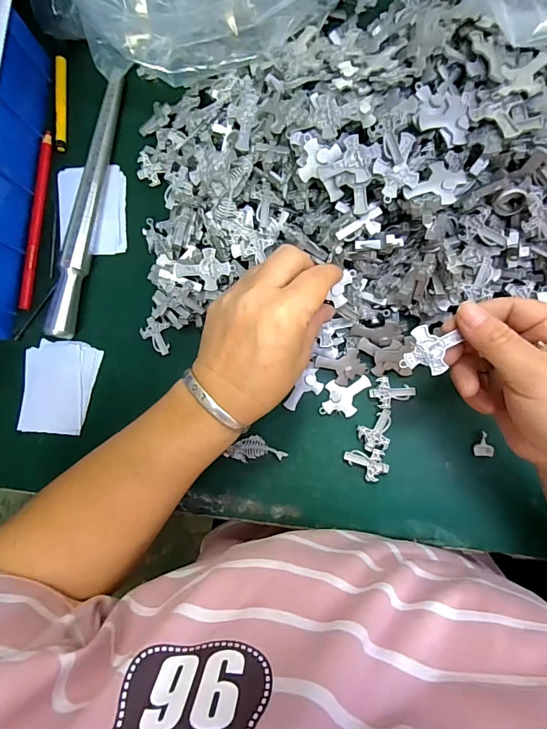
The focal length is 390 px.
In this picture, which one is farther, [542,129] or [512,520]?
[512,520]

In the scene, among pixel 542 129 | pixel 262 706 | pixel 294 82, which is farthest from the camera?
pixel 294 82

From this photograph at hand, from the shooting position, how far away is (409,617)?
0.658 feet

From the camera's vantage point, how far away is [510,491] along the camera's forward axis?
0.304 meters

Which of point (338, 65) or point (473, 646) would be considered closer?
point (473, 646)

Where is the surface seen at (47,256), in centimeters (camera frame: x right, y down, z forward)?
(-20.4, -9.7, 35.4)

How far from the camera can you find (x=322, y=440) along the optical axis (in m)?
0.319

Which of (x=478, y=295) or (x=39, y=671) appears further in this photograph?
(x=478, y=295)

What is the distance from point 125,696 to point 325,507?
0.196 metres

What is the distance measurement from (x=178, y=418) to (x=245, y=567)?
0.303 feet

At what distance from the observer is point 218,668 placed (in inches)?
6.12

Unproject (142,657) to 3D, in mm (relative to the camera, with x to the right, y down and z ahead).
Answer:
(-53, 120, 160)

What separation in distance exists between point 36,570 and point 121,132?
35.4 centimetres

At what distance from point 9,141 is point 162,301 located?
18.2 cm

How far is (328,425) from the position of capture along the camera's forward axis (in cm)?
31.9

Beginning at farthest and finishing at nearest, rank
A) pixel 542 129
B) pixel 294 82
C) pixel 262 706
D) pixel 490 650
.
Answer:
pixel 294 82 > pixel 542 129 > pixel 490 650 > pixel 262 706

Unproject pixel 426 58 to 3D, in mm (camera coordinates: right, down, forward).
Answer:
(104, -208, 267)

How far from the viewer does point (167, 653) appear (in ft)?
0.536

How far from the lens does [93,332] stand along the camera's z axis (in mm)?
345

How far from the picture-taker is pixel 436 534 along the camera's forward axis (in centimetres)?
30.4

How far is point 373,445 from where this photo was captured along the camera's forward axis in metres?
0.310

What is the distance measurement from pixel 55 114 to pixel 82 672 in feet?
1.390
